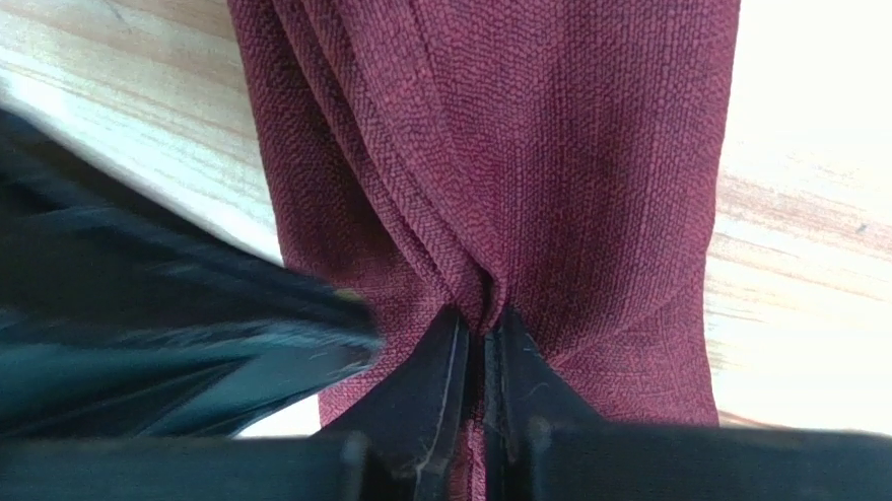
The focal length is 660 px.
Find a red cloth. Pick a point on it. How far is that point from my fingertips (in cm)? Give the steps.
Where the fingertips would meet: at (472, 322), depth ≈ 14.9 cm
Red cloth: at (485, 24), depth ≈ 11.5 cm
Ahead = object depth - fingertip depth = 11.5 - 14.9 = -3.4 cm
Right of the fingertips ≈ 0.2 cm
Down from the fingertips ≈ -5.6 cm
Total distance = sqrt(ahead^2 + right^2 + down^2) = sqrt((-3.4)^2 + 0.2^2 + (-5.6)^2) = 6.6 cm
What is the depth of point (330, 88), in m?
0.121
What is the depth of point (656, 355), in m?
0.148
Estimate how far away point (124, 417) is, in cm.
9.7
